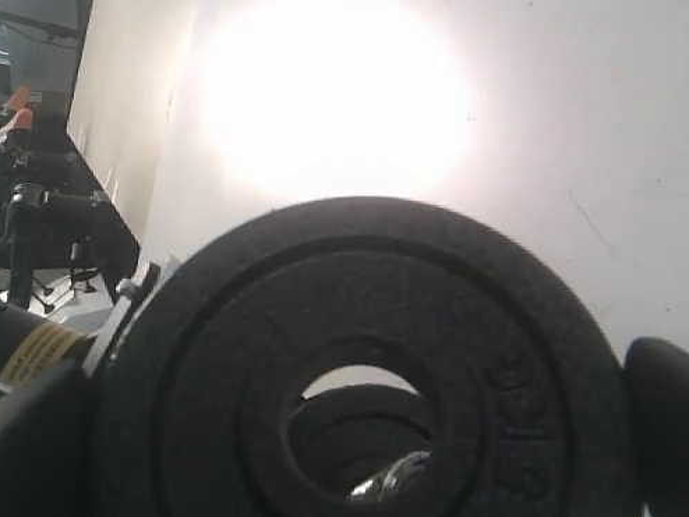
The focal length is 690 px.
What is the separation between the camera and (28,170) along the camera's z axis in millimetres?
1761

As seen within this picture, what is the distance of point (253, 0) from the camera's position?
81.8 centimetres

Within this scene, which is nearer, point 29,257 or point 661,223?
point 661,223

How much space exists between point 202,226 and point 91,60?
7.599 ft

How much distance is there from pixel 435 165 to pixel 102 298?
2.56 metres

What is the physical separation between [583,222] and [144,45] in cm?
156.0

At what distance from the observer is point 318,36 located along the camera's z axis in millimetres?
632

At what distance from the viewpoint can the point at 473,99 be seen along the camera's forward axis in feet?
1.37

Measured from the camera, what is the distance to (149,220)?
1.21 meters

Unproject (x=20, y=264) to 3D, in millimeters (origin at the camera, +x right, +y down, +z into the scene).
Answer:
(-889, 15, 1898)

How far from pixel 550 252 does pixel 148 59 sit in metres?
1.45

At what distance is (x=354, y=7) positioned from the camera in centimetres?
57.6

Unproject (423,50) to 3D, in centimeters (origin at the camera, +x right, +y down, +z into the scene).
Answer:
(5.4, -14.4, 47.6)

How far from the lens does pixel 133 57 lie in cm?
181.8

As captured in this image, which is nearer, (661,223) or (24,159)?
(661,223)

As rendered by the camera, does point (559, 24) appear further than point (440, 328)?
Yes

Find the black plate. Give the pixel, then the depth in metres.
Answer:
(511,363), 0.100 metres

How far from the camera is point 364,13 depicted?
560 mm
